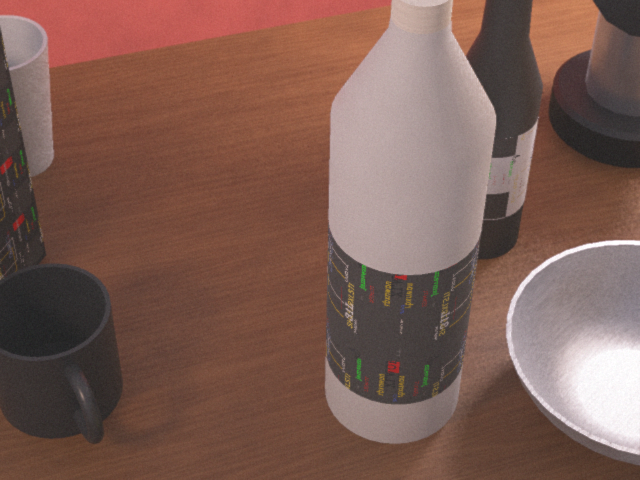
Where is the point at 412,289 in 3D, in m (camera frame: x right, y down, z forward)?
(0.052, 0.028, 0.708)

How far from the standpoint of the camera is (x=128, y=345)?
864mm

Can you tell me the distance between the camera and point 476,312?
2.917ft

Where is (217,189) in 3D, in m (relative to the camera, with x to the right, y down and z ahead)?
(-0.079, -0.039, 0.977)

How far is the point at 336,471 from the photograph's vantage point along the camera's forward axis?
0.79 meters

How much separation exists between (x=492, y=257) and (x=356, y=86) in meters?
0.30

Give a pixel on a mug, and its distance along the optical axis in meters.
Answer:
(54,326), 0.849 meters

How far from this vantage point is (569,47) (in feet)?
3.65

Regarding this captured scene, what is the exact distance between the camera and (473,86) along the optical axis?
65.2 centimetres

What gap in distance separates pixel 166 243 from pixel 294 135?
0.509 feet

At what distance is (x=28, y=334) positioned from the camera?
844 mm

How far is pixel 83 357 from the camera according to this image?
768 mm

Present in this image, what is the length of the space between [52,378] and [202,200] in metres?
0.24

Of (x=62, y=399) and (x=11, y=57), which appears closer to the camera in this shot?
(x=62, y=399)

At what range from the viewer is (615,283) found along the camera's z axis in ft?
2.85

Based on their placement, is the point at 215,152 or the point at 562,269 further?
the point at 215,152

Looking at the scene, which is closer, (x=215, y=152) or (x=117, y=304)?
(x=117, y=304)

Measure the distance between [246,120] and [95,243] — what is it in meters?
0.18
